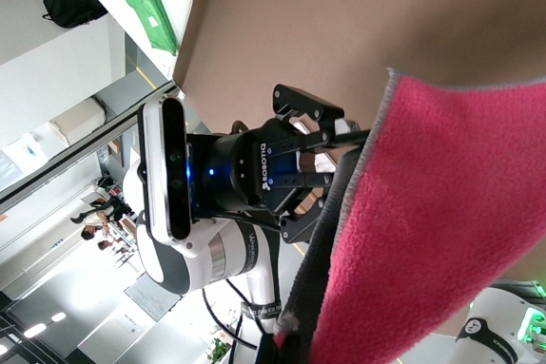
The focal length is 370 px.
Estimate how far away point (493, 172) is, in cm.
19.6
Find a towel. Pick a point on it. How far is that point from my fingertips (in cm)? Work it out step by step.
Where the fingertips would meet: pixel (282, 355), depth ≈ 16.4 cm
Towel: pixel (468, 173), depth ≈ 19.9 cm
Ahead = object depth - fingertip depth = 19.9 - 16.4 = 3.5 cm
Right of the fingertips ≈ 9.9 cm
Down from the fingertips ≈ -8.6 cm
Distance = sqrt(ahead^2 + right^2 + down^2) = sqrt(3.5^2 + 9.9^2 + (-8.6)^2) = 13.6 cm
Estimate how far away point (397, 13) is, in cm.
56.3
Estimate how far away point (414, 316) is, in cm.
17.1
